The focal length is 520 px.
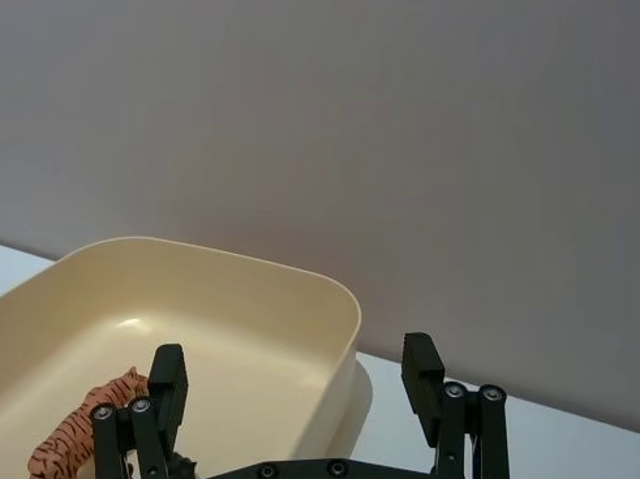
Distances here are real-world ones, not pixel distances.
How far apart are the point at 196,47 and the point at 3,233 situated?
0.371 m

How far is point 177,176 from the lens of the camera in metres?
0.410

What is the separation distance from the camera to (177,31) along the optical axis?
13.52 inches

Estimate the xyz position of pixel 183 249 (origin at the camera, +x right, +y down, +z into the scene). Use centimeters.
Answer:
(-11.0, 0.8, 40.5)

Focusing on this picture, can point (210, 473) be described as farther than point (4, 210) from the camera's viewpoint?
No

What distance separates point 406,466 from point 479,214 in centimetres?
16.5

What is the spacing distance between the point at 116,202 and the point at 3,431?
20.8 centimetres

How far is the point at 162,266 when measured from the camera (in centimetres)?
41.9

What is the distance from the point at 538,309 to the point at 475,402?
217 mm

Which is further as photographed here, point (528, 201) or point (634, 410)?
point (634, 410)

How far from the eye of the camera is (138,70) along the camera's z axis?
0.372 metres

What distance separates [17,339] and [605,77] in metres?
0.406

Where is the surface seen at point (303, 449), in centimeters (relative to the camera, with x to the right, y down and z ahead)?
(-0.9, 10.4, 25.2)

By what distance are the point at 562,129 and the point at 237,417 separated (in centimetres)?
27.1

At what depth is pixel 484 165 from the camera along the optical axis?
12.20 inches

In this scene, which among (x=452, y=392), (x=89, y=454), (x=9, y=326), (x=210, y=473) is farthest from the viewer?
(x=9, y=326)

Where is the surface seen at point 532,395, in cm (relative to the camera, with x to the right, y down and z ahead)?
(15.2, 11.2, 37.8)

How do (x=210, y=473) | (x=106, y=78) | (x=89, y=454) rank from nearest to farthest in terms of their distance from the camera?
(x=89, y=454), (x=210, y=473), (x=106, y=78)

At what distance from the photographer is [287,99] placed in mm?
337

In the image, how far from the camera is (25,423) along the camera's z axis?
0.345m

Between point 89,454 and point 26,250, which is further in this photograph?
point 26,250

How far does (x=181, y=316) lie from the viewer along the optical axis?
17.00 inches

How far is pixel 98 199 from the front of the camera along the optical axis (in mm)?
463
